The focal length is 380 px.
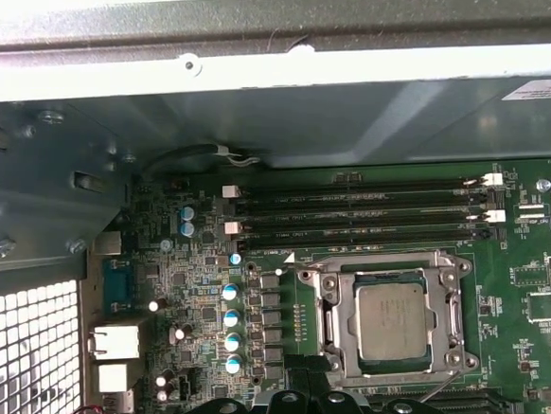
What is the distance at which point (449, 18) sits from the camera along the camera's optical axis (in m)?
0.075

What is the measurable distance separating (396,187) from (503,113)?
0.088 m

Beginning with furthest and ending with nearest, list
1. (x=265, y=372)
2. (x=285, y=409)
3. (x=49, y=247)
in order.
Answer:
1. (x=265, y=372)
2. (x=49, y=247)
3. (x=285, y=409)

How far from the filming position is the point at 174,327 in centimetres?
21.2

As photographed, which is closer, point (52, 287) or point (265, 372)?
point (52, 287)

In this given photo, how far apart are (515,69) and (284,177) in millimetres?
155

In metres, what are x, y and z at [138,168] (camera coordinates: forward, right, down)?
(0.185, -0.068, -0.019)

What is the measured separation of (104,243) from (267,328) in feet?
0.331

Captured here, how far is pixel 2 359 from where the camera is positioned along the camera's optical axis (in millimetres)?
132

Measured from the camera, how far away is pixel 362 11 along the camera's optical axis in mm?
75

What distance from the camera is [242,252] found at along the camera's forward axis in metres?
0.219

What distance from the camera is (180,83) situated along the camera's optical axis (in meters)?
0.077

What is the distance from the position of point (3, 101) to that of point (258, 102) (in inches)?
2.89

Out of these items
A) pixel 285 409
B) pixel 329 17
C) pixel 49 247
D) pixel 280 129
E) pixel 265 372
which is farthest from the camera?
pixel 265 372

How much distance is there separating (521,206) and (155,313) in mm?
228

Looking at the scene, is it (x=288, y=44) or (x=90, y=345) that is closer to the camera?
(x=288, y=44)

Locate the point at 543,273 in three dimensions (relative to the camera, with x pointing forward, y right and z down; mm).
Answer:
(221, 161, 40)

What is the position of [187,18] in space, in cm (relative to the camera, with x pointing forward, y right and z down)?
(7.5, -1.8, -3.8)

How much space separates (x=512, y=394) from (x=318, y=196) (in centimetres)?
16.3

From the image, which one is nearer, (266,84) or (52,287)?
(266,84)

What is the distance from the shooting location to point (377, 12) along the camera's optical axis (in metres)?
0.075

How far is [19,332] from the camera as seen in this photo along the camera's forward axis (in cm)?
14.1

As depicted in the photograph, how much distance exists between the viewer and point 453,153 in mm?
203
